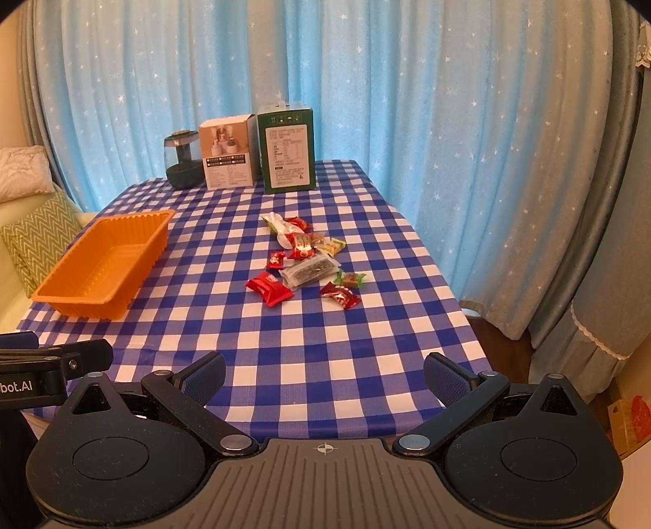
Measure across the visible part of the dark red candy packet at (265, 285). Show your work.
Real size ~ 5.3 cm
Endpoints: (255, 276), (282, 301)
Size in pixels = sqrt((282 - 255)**2 + (301 - 276)**2) = 37 px
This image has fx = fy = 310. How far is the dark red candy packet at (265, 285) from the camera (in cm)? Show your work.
Distance from the camera = focal length * real size / size in pixels = 310 * 5.3 / 37 = 44.4 cm
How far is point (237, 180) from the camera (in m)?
0.759
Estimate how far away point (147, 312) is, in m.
0.409
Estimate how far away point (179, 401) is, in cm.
7.0
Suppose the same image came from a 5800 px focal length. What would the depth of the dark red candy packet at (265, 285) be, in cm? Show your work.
Distance from the camera = focal length * real size / size in pixels = 5800 * 5.3 / 37 = 830.8 cm
